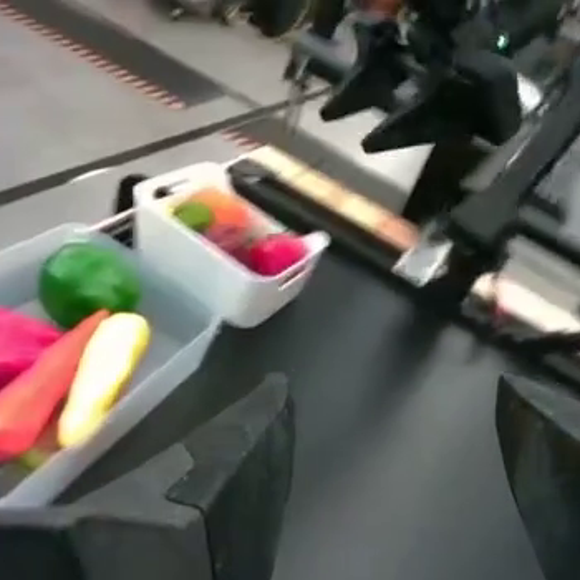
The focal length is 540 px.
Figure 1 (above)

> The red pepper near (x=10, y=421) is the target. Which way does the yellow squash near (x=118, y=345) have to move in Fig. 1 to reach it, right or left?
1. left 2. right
1.
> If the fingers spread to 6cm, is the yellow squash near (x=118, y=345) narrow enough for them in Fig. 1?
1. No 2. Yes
2.
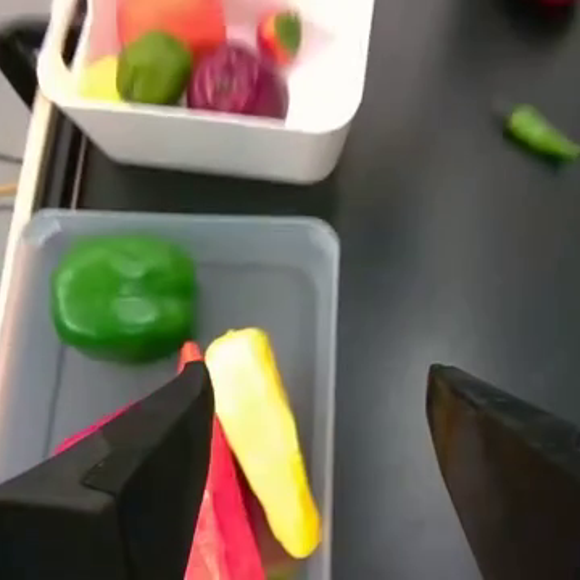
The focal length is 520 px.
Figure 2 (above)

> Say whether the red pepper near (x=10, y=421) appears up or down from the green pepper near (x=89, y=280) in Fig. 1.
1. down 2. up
1.
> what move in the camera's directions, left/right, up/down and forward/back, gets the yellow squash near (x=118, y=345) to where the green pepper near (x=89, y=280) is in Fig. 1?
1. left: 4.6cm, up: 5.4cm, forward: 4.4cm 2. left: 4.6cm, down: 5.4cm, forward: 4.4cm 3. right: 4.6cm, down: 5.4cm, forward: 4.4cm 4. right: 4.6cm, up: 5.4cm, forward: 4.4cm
1.
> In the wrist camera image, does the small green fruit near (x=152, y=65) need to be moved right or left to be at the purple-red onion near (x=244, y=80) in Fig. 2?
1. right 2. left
1.
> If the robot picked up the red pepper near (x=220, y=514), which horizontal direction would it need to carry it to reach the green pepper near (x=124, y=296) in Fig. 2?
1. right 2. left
2.
